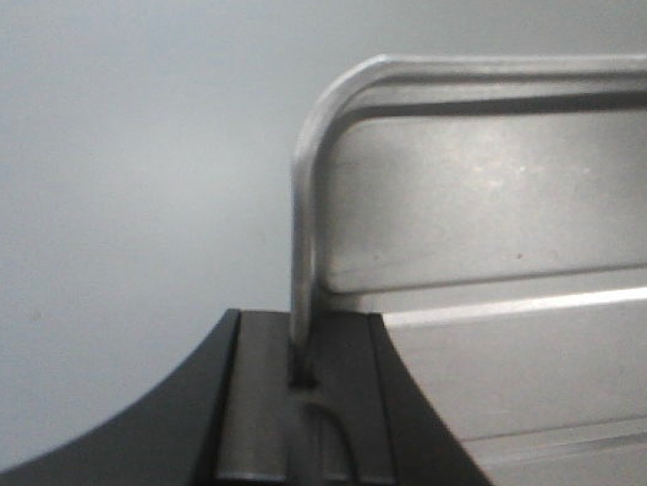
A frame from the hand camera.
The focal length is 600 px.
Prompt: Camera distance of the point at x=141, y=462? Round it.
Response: 3 in

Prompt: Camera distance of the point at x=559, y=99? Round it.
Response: 6 in

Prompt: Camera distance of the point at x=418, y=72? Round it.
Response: 5 in

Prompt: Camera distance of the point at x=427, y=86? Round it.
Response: 5 in

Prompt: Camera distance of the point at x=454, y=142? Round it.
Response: 6 in

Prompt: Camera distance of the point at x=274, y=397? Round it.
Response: 4 in

